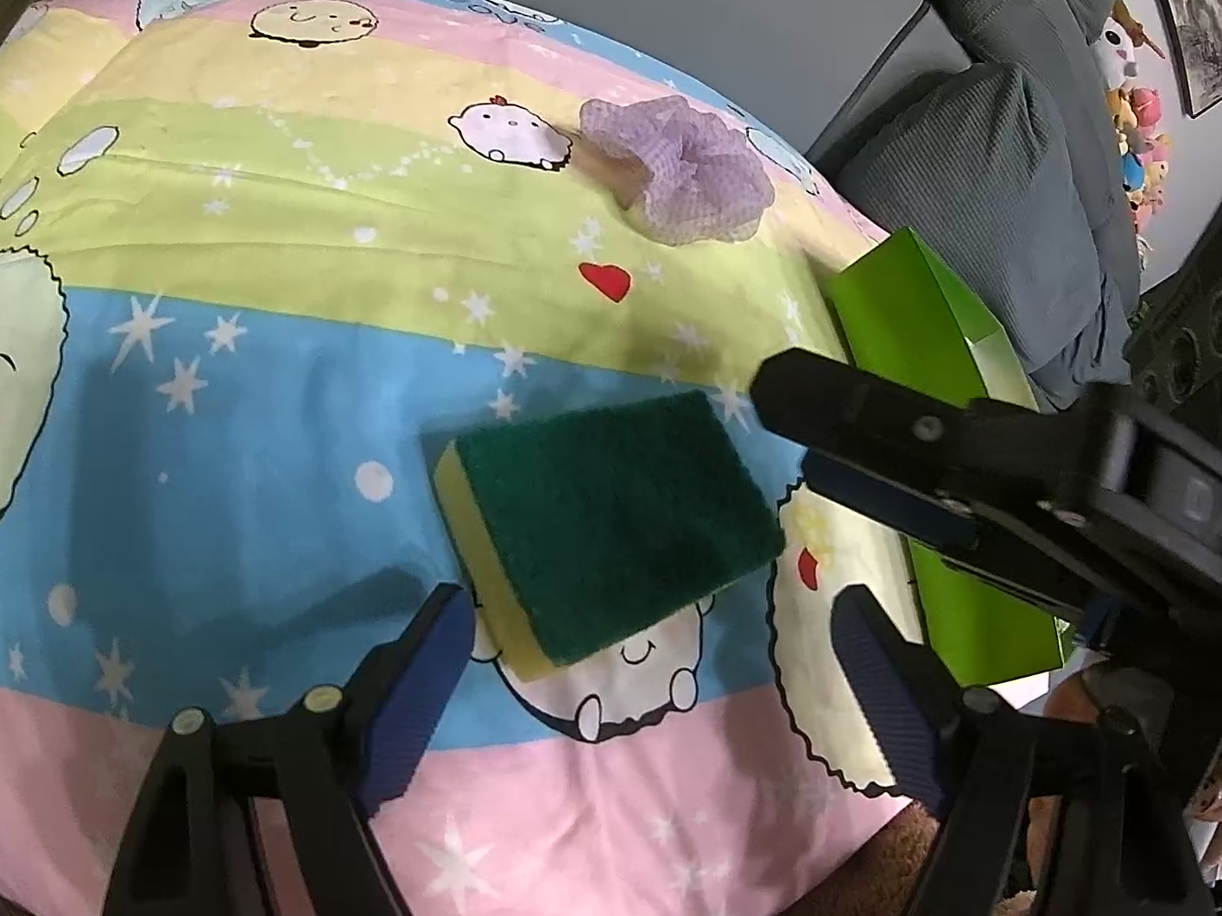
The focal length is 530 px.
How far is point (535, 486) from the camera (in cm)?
12.7
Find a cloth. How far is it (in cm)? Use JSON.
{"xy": [309, 255], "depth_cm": 14.2}
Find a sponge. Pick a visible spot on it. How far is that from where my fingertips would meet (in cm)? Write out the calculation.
Where the fingertips would meet: pixel (659, 590), depth ~ 13.1 cm
Sponge: pixel (592, 524), depth ~ 13.1 cm
Ahead = object depth - fingertip depth = 13.1 - 13.1 = 0.0 cm
Right of the fingertips ~ -1.7 cm
Down from the fingertips ~ -1.7 cm
Total distance = sqrt(ahead**2 + right**2 + down**2) = sqrt(0.0**2 + (-1.7)**2 + (-1.7)**2) = 2.4 cm
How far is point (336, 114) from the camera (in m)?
0.174
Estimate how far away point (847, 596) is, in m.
0.106
